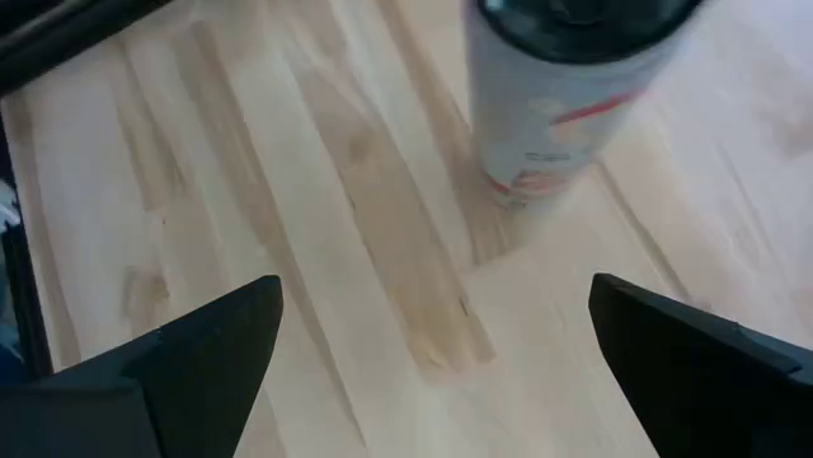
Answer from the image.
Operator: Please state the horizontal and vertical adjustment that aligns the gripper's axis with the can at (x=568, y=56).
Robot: Right: 28 millimeters, up: 59 millimeters.
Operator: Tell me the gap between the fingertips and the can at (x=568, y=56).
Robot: 67 millimeters.
